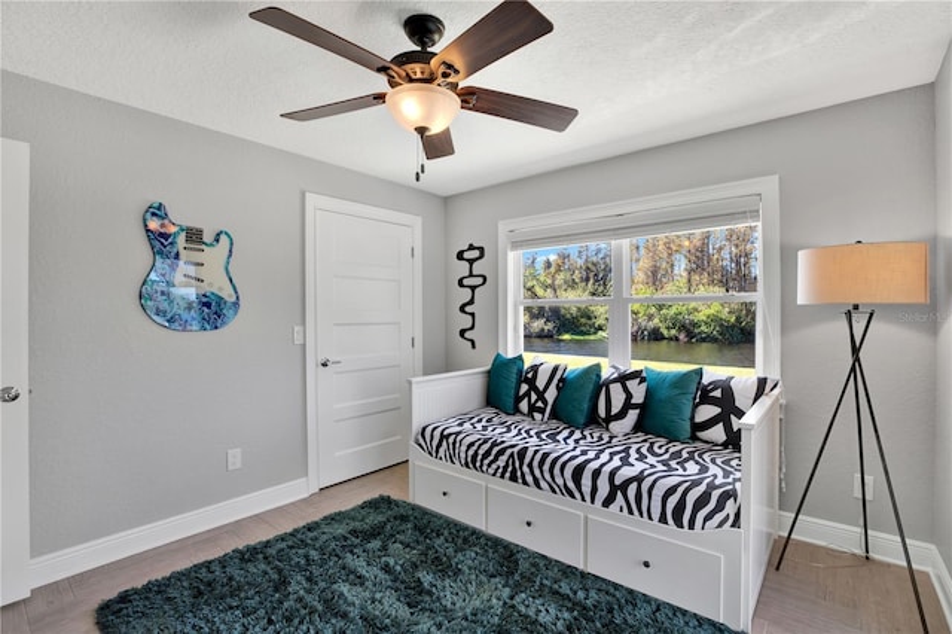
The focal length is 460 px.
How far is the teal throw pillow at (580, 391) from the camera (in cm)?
278.5
